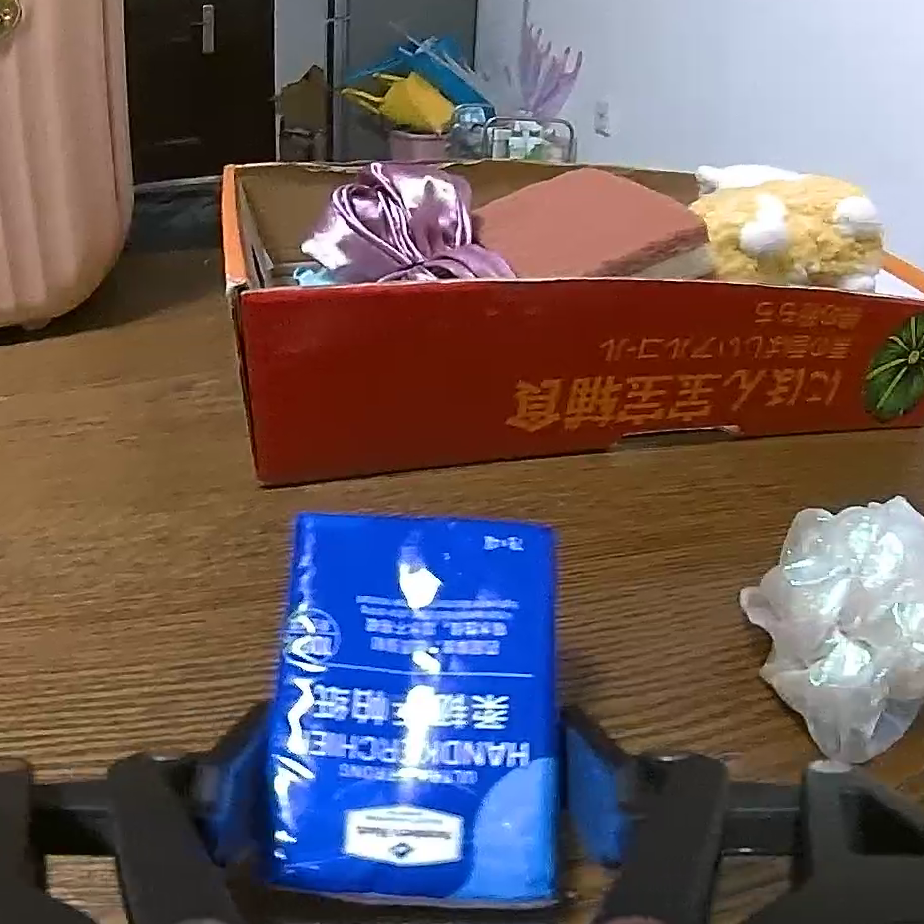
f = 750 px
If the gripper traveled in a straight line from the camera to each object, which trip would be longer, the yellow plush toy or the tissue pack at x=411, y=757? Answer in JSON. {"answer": "the yellow plush toy"}
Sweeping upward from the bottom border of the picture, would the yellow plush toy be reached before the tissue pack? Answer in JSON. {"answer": "no"}
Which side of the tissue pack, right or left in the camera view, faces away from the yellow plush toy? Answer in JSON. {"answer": "left"}
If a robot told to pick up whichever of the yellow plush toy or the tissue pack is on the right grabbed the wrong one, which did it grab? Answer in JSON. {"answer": "the tissue pack"}
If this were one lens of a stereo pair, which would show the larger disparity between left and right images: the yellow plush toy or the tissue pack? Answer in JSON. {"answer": "the tissue pack"}
